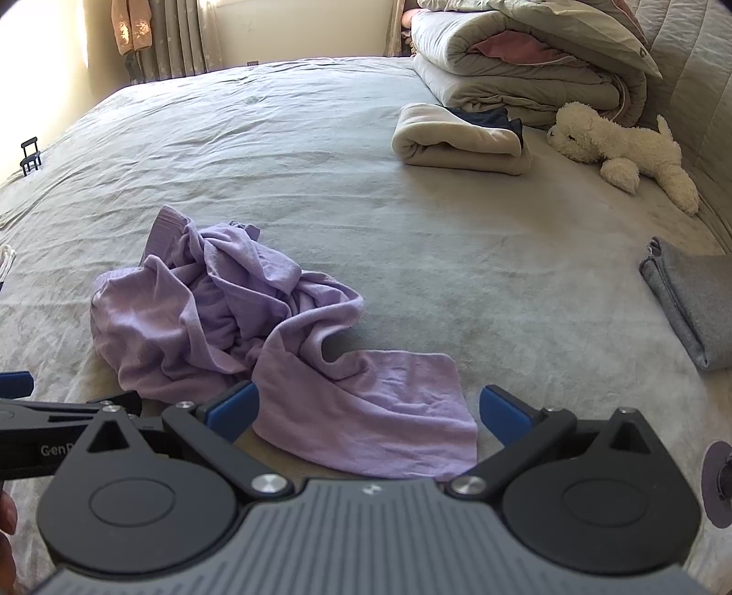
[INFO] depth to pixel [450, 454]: 18.0 centimeters.
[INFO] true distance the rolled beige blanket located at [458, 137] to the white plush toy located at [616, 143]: 30.8 centimeters.
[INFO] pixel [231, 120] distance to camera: 58.0 centimeters.
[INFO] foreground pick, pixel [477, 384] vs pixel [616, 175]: Pixel [477, 384].
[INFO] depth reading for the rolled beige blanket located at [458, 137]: 38.3 centimeters.
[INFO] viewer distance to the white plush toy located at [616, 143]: 40.8 centimeters.
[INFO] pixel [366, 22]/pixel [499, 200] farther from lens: Pixel [366, 22].
